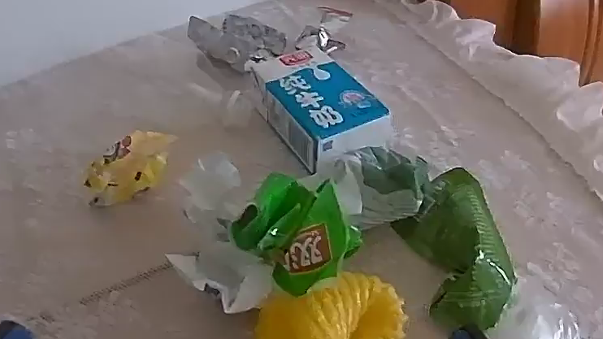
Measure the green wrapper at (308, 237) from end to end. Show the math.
Physical span ≈ 5.7 cm
Opposite edges: (259, 189), (340, 268)
Span in pixels = √((340 − 259)² + (268 − 189)²) = 113 px
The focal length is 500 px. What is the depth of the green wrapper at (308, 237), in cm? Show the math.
Distance = focal length × physical span ÷ span in pixels = 500 × 5.7 ÷ 113 = 25.2 cm
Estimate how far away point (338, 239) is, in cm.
24.5
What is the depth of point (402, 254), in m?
0.32
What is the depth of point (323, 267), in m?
0.24
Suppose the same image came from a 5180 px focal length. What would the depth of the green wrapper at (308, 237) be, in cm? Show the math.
Distance = focal length × physical span ÷ span in pixels = 5180 × 5.7 ÷ 113 = 261.3 cm
